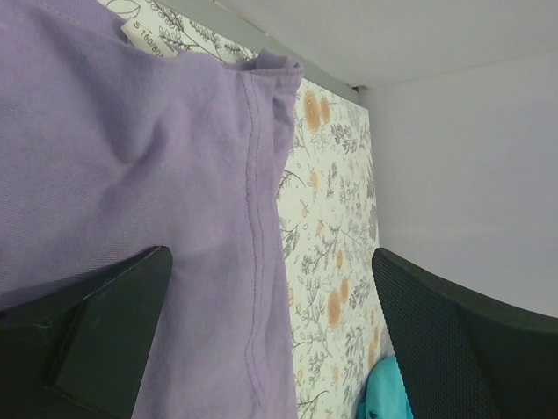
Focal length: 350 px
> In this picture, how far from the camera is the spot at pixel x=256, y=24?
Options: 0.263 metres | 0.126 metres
0.263 metres
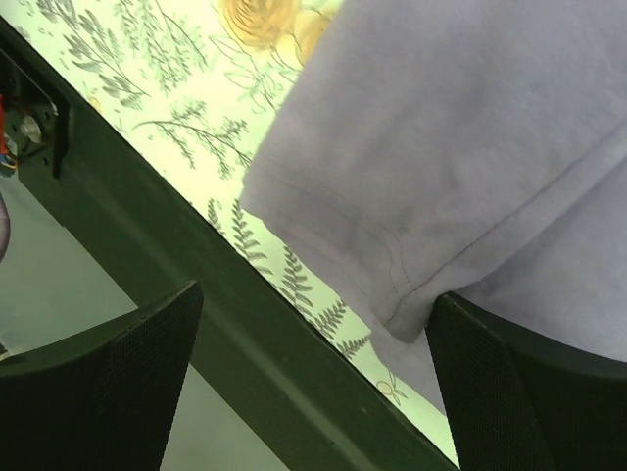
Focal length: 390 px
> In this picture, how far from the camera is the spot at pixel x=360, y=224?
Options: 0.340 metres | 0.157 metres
0.157 metres
